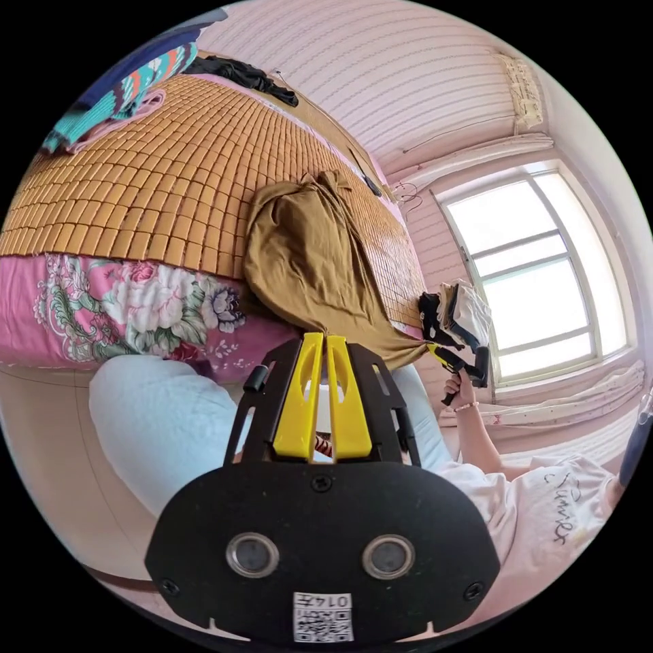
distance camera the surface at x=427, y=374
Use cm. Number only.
184.0

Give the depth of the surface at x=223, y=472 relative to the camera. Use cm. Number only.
4.5

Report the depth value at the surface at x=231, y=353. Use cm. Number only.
24.2

